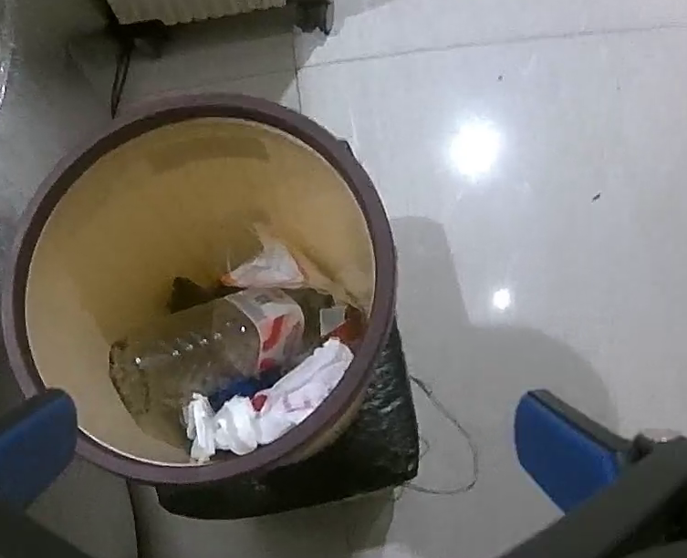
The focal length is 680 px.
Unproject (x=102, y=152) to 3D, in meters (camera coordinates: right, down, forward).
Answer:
(-0.162, -0.084, 0.432)

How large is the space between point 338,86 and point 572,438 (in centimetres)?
95.9

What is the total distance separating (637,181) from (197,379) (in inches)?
28.41

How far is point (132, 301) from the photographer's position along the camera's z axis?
1.777 feet

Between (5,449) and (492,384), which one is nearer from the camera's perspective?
(5,449)

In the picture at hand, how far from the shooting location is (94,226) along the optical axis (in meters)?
0.468

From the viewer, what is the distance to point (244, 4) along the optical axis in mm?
979

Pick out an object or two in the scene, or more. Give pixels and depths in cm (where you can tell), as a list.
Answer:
- clear plastic bottle (195,349)
- round brown-rimmed cream bin (67,272): 45.5 cm

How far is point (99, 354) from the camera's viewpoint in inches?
19.36

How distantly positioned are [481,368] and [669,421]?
27.4 centimetres

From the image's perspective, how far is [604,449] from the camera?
0.100 metres

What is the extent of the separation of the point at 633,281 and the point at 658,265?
0.047 m

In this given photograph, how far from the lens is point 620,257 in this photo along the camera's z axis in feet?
2.956

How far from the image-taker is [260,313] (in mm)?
543

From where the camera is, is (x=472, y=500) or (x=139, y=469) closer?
(x=139, y=469)

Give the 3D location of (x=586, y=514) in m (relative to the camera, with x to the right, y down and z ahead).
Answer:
(0.028, 0.028, 0.073)

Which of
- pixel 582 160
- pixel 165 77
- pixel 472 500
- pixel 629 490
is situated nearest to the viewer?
pixel 629 490

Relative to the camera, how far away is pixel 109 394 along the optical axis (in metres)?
0.482
